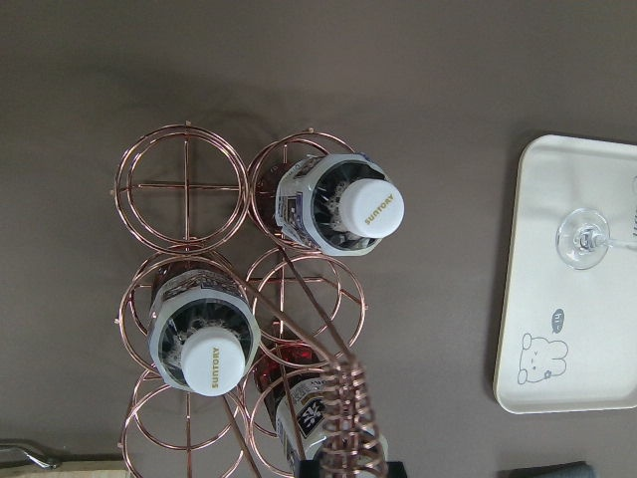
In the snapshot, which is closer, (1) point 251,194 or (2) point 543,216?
(1) point 251,194

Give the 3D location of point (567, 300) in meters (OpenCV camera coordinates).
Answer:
(0.282, 0.066, 0.525)

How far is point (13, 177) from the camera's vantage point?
0.38m

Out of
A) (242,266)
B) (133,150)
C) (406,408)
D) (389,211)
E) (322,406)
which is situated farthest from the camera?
(406,408)

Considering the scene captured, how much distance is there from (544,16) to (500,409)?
0.43 metres

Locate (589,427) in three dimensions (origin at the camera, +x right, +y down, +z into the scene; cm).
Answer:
(32.6, 22.4, 55.5)

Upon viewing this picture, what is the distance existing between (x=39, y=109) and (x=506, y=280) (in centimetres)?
47.7

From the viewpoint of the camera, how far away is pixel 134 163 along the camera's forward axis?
400 mm

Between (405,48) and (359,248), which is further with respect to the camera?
(405,48)

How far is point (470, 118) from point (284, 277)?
9.82 inches

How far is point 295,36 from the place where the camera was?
0.42 meters

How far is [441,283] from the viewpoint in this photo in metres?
0.49

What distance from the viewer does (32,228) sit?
391 mm

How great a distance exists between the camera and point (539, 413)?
0.54m

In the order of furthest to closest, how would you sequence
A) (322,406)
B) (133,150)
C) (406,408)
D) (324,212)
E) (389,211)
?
(406,408), (133,150), (322,406), (324,212), (389,211)

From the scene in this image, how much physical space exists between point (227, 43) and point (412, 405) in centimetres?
40.5

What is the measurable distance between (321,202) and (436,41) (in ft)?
0.93

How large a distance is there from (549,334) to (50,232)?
52.0cm

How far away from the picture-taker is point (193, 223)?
0.42m

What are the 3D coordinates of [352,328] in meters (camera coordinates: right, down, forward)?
(0.034, 0.087, 0.469)

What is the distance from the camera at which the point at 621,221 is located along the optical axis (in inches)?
20.81

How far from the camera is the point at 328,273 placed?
0.46 m

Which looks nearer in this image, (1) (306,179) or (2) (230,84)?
(1) (306,179)
